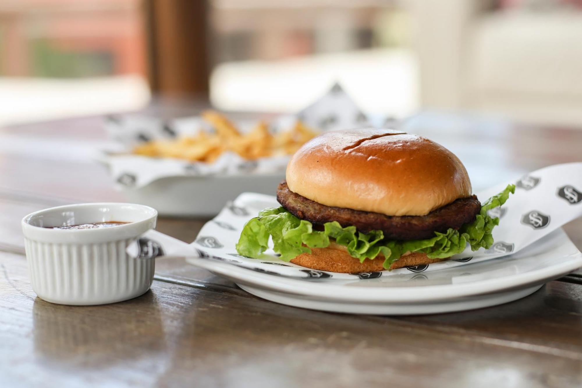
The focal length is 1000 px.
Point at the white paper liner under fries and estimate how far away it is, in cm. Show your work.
Pixel: (216, 147)
Opposite edges: (99, 159), (367, 119)
Size in the image = √((367 - 99)² + (159 - 119)²) = 271 px
True size ≈ 21.5 cm
Depth = focal length · true size / size in the image = 1000 · 21.5 / 271 = 79.3 cm
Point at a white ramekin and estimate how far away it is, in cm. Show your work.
Pixel: (88, 254)
Opposite edges: (26, 256), (154, 258)
Size in the image = √((154 - 26)² + (258 - 256)²) = 128 px
True size ≈ 6.8 cm
Depth = focal length · true size / size in the image = 1000 · 6.8 / 128 = 53.1 cm
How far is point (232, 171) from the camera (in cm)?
72.9
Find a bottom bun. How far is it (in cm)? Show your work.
Pixel: (352, 264)
Opposite edges: (291, 260), (447, 259)
Size in the image = √((447 - 291)² + (260 - 259)²) = 156 px
True size ≈ 8.6 cm
Depth = focal length · true size / size in the image = 1000 · 8.6 / 156 = 55.1 cm
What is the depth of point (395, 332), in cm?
48.7
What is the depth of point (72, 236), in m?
0.525
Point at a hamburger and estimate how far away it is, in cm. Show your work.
Pixel: (371, 205)
Opposite edges: (245, 224), (513, 191)
Size in the image = √((513 - 245)² + (224 - 191)²) = 270 px
True size ≈ 14.8 cm
Depth = focal length · true size / size in the image = 1000 · 14.8 / 270 = 54.8 cm
